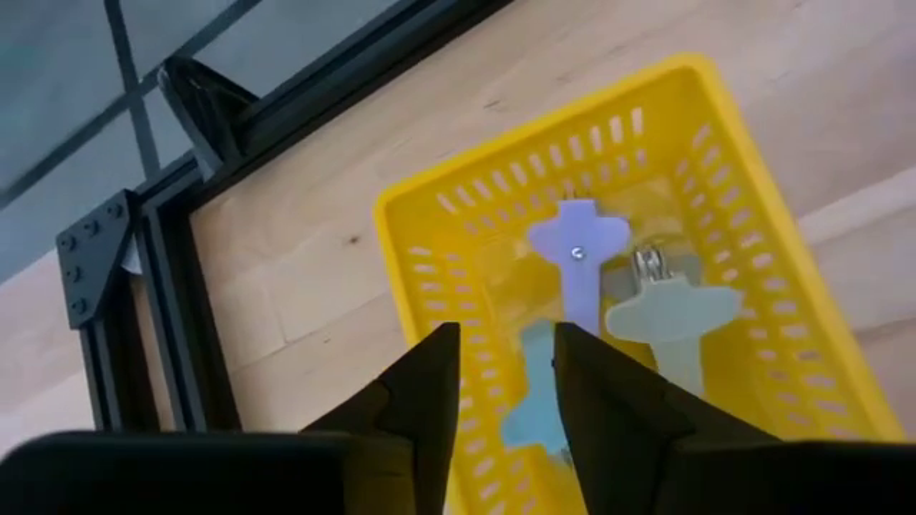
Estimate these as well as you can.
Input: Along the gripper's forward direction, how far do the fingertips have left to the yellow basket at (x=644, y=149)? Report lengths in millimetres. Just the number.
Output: 73
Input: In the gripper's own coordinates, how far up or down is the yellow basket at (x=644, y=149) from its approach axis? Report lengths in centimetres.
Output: 3.7 up
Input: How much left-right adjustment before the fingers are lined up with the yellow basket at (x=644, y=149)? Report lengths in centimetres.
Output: 5.5 to the right
